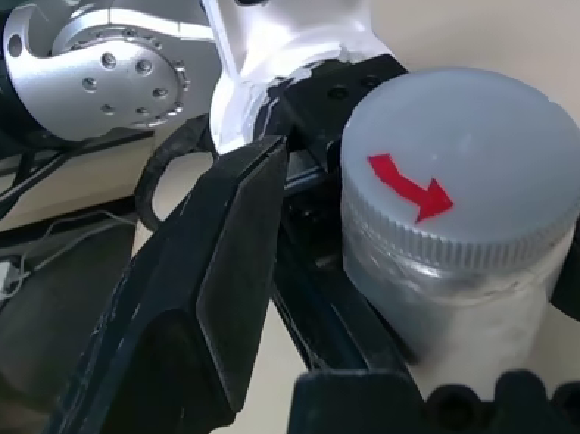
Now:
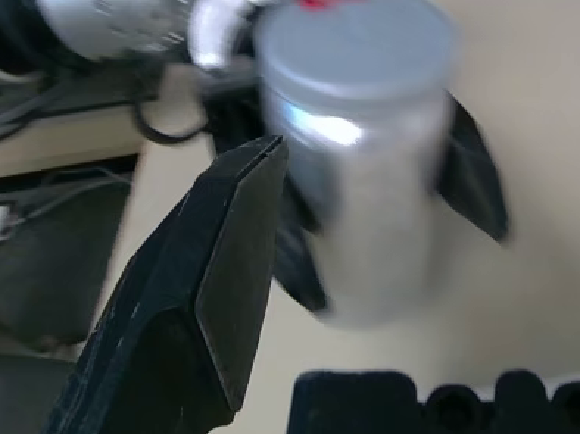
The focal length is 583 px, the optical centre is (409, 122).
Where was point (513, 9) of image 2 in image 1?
[535, 19]
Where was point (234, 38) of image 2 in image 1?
[261, 116]
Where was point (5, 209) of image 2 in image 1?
[9, 264]
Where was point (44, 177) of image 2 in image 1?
[46, 226]
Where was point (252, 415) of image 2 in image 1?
out of view
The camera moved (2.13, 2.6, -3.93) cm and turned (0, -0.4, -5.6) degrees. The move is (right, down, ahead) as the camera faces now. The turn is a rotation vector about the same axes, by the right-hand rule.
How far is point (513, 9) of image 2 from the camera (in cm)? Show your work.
Match in image 1: (535, 19)
Lens distortion: small
Corrected for the turn = (535, 19) rotated by (0, 0.4, 5.6) degrees = (549, 32)
Shift in x = 549 - 513 = 36 px
Pixels from centre = 549 - 409 = 140 px
Depth = (focal length × move right - pixels from centre × move ahead) / shift = (583 × 2.13 - 140 × (-3.93)) / 36 = (1241.79 - (-550.2)) / 36 = 1791.99 / 36 = 49.8 cm
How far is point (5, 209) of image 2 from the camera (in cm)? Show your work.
Match in image 1: (9, 264)
Lens distortion: too large to triangulate
Depth by eye ≈ 121.9 cm
